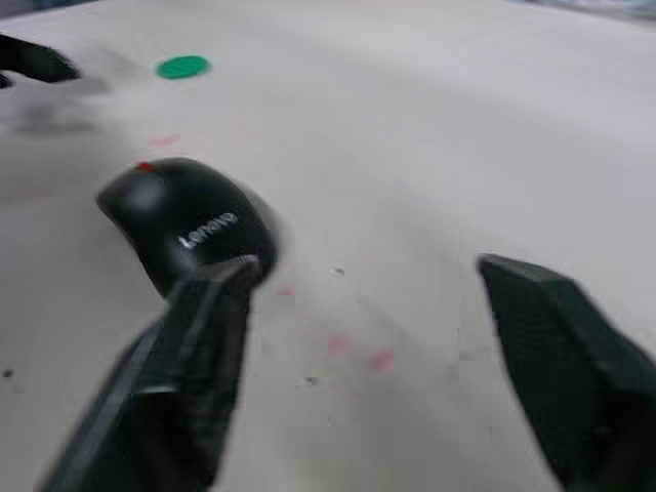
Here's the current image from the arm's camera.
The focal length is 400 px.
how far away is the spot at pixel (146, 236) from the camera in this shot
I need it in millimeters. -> 186 mm
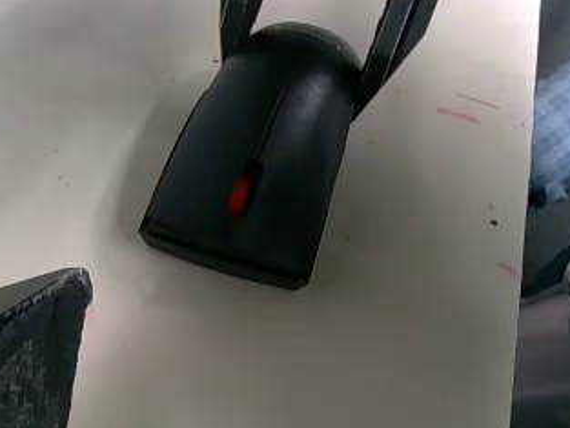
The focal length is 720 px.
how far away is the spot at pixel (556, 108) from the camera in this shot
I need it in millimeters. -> 950 mm
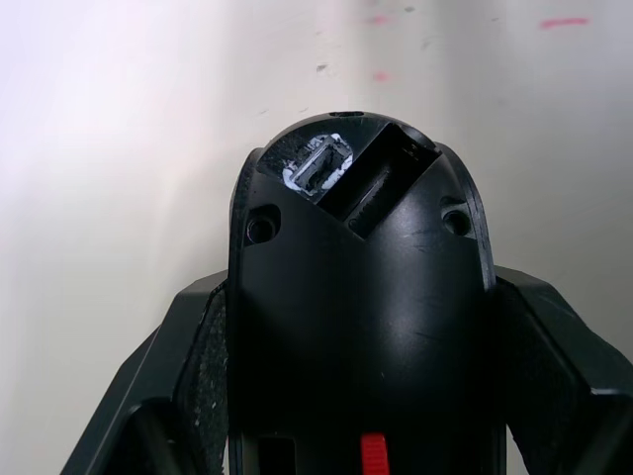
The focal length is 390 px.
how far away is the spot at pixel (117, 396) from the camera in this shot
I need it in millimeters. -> 57 mm
